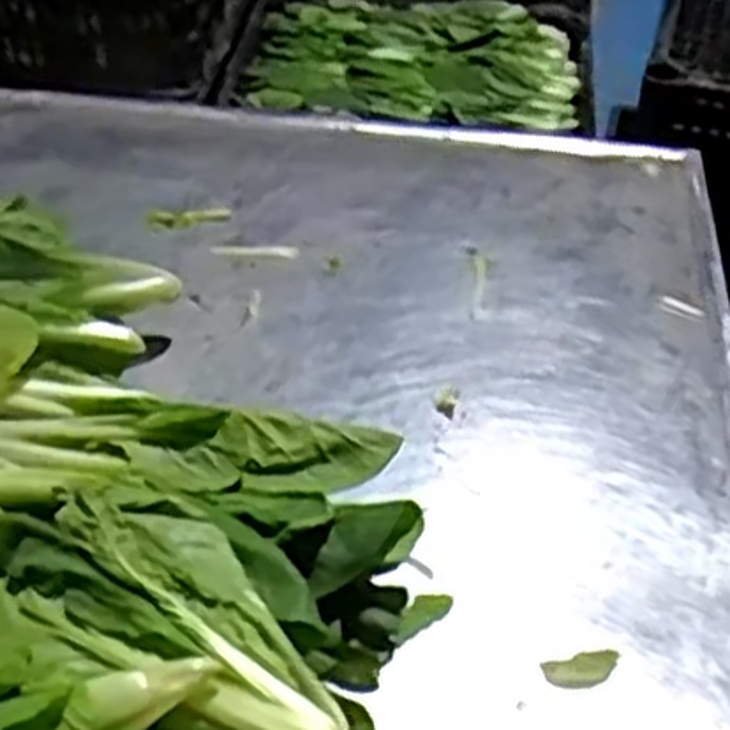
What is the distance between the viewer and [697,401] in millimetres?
610

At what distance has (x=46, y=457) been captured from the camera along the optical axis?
527 mm

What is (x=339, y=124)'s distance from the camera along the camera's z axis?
2.593 feet

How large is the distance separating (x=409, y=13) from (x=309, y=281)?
0.936 metres

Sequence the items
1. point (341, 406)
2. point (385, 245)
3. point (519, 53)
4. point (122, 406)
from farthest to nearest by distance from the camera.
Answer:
point (519, 53), point (385, 245), point (341, 406), point (122, 406)

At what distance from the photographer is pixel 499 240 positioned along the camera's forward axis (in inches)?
27.35

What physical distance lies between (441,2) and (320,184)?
2.787 ft

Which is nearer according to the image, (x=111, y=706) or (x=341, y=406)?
(x=111, y=706)

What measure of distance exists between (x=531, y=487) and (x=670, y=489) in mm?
66

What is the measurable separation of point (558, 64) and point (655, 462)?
963 mm

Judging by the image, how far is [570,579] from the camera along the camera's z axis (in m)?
0.529

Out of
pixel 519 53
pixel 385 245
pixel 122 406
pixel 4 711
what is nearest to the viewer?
pixel 4 711

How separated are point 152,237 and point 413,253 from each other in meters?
0.155

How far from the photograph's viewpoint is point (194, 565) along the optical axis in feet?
1.499

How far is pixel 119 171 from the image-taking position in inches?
29.16

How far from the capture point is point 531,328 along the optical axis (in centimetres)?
65.1

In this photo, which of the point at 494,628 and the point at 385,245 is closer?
the point at 494,628

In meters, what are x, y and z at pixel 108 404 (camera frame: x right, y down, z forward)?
(-0.118, 0.018, 0.553)

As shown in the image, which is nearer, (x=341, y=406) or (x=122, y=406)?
(x=122, y=406)

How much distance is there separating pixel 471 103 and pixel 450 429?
2.879 ft

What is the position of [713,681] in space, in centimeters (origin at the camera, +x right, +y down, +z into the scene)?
(14.2, 12.9, 50.2)

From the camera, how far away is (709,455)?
22.98 inches

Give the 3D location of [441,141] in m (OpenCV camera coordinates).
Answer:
(0.049, -0.143, 0.769)
